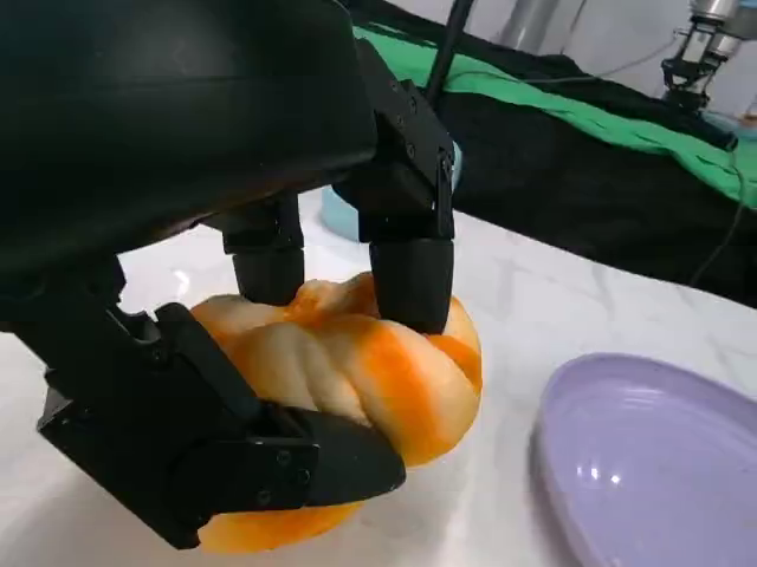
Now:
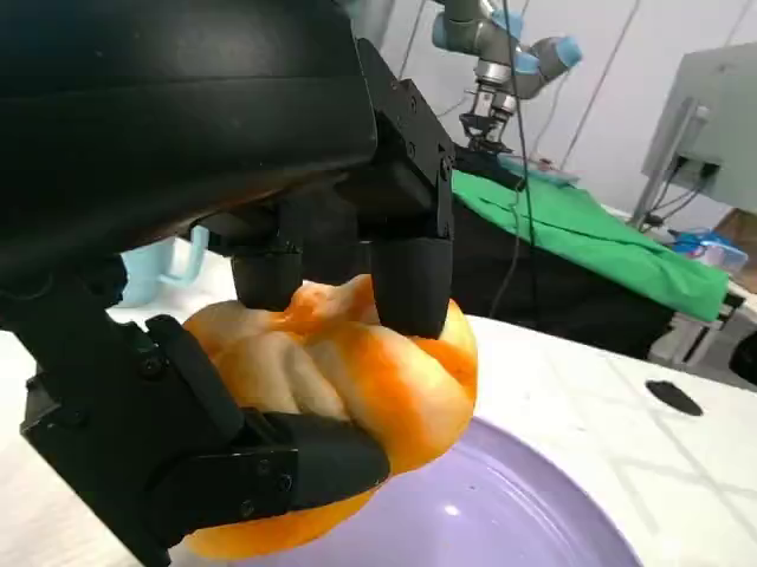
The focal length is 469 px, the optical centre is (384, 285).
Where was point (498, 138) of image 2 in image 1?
[702, 90]
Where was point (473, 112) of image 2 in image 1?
[681, 57]
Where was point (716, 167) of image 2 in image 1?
out of view
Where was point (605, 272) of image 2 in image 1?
out of view
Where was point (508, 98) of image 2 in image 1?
[724, 40]
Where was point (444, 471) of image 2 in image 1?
[709, 446]
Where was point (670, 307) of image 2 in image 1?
out of view
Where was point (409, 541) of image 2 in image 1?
[689, 510]
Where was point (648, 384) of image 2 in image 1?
out of view
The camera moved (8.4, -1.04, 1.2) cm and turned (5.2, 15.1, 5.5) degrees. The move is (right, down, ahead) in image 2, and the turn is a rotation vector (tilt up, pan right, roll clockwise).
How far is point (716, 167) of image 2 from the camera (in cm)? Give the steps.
Match in image 1: out of view, so can't triangulate
Estimated depth ≈ 110.2 cm
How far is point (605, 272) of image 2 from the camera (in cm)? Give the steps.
Match in image 1: out of view, so can't triangulate
Estimated depth ≈ 69.7 cm
